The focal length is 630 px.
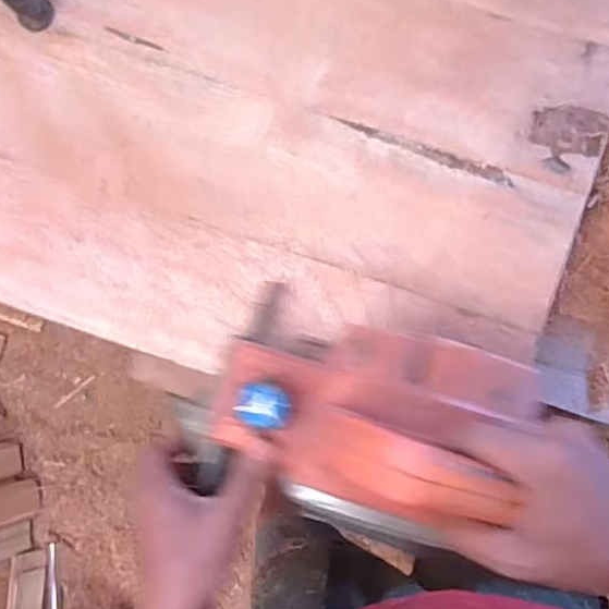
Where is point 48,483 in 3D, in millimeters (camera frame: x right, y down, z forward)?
(-592, 416, 1408)

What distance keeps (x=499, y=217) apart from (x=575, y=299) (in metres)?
0.130

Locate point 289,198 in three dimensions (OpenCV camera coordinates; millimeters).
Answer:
(-12, -79, 492)

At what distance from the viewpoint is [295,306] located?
0.483m

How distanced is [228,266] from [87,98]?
0.176m

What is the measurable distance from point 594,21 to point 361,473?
1.253 feet

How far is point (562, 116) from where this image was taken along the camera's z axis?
0.487m

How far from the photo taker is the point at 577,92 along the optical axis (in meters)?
0.490

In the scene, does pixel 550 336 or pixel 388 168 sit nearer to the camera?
pixel 388 168

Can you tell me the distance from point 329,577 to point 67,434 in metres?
0.990

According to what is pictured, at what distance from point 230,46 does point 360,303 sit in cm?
22.4

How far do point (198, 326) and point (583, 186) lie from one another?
305mm

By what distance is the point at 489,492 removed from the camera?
323mm

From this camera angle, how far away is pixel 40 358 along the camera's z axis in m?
1.460

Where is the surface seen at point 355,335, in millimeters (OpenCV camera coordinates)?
(32, 21, 399)

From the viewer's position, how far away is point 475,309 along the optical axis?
47.7cm

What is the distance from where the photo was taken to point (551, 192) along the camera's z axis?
480 millimetres

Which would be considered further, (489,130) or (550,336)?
(550,336)

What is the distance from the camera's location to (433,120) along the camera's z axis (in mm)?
494

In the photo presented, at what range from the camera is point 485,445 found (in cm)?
34.0
